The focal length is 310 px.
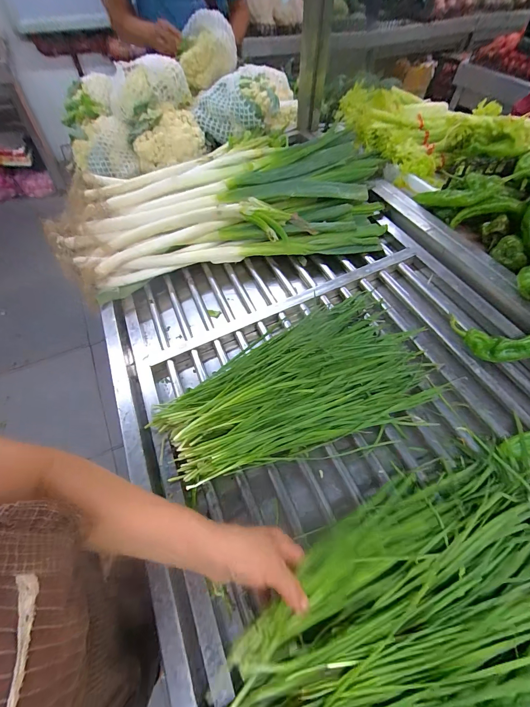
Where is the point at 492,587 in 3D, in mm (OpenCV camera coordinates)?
(236, 243, 325)

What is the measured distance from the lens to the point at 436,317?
587 mm

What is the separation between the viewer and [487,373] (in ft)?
1.695

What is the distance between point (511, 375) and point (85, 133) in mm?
1317

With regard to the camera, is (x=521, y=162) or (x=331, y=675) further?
(x=521, y=162)

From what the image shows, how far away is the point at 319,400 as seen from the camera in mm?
471

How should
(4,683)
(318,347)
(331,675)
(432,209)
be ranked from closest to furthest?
(4,683), (331,675), (318,347), (432,209)

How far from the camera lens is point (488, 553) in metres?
0.345

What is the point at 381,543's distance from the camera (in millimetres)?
343

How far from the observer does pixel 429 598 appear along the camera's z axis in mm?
318

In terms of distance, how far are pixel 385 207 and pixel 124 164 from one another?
0.808 metres

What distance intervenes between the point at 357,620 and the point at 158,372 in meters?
0.472

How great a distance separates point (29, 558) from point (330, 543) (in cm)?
28.5

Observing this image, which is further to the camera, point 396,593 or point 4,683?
point 396,593

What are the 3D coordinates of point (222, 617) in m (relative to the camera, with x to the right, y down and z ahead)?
(-0.053, 0.329, 0.392)

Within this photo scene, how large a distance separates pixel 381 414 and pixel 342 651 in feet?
0.920

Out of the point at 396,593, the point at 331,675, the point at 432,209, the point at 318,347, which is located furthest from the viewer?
the point at 432,209

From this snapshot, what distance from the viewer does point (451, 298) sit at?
0.621m

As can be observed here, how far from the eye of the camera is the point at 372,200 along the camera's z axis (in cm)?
74.6

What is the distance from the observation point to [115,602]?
0.432 meters

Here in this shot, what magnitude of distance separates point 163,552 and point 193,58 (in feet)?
4.810

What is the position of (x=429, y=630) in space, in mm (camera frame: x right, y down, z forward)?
(159, 268, 303)

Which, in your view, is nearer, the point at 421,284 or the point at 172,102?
the point at 421,284
